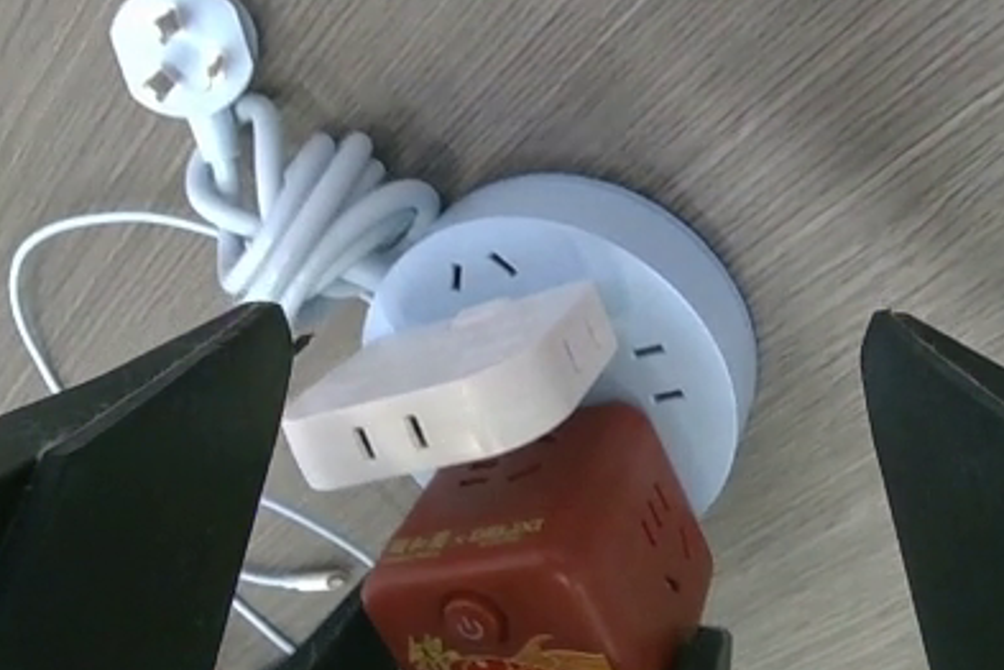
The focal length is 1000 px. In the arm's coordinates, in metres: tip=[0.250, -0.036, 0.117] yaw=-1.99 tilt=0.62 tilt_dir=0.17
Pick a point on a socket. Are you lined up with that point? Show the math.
Socket: pixel (662, 305)
Where the gripper would land if lowered straight down: (740, 129)
Gap right in the picture: about -0.009 m
Gap up in the picture: about -0.034 m
Picture right, in the arm's axes = (cos(yaw), sin(yaw)) = (cos(-1.99), sin(-1.99)) = (-0.407, -0.913)
Picture up, in the arm's axes = (-sin(yaw), cos(yaw)) = (0.913, -0.407)
Move = gap right * picture right + gap up * picture up = -0.009 * (-0.407, -0.913) + (-0.034) * (0.913, -0.407) = (-0.027, 0.022) m
New position = tip + move = (0.250, -0.036) + (-0.027, 0.022) = (0.223, -0.014) m
Distance to move = sqrt((-0.027)^2 + 0.022^2) = 0.035 m
Lined up (within 0.02 m)? 0.035 >= 0.02, so no
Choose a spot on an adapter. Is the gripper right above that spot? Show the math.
Adapter: pixel (445, 387)
Where the gripper would land if lowered straight down: (740, 129)
Gap right in the picture: about -0.033 m
Gap up in the picture: about -0.029 m
Picture right, in the arm's axes = (cos(yaw), sin(yaw)) = (cos(-1.99), sin(-1.99)) = (-0.407, -0.913)
Picture up, in the arm's axes = (-sin(yaw), cos(yaw)) = (0.913, -0.407)
Move = gap right * picture right + gap up * picture up = -0.033 * (-0.407, -0.913) + (-0.029) * (0.913, -0.407) = (-0.013, 0.042) m
New position = tip + move = (0.250, -0.036) + (-0.013, 0.042) = (0.237, 0.006) m
Distance to move = sqrt((-0.013)^2 + 0.042^2) = 0.044 m
Lined up (within 0.02 m)? 0.044 >= 0.02, so no
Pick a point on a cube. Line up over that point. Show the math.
Cube: pixel (532, 599)
Where the gripper would land if lowered straight down: (740, 129)
Gap right in the picture: about -0.014 m
Gap up in the picture: about -0.071 m
Picture right, in the arm's axes = (cos(yaw), sin(yaw)) = (cos(-1.99), sin(-1.99)) = (-0.407, -0.913)
Picture up, in the arm's axes = (-sin(yaw), cos(yaw)) = (0.913, -0.407)
Move = gap right * picture right + gap up * picture up = -0.014 * (-0.407, -0.913) + (-0.071) * (0.913, -0.407) = (-0.059, 0.042) m
New position = tip + move = (0.250, -0.036) + (-0.059, 0.042) = (0.191, 0.006) m
Distance to move = sqrt((-0.059)^2 + 0.042^2) = 0.072 m
Lined up before moving (within 0.02 m)? 0.072 >= 0.02, so no
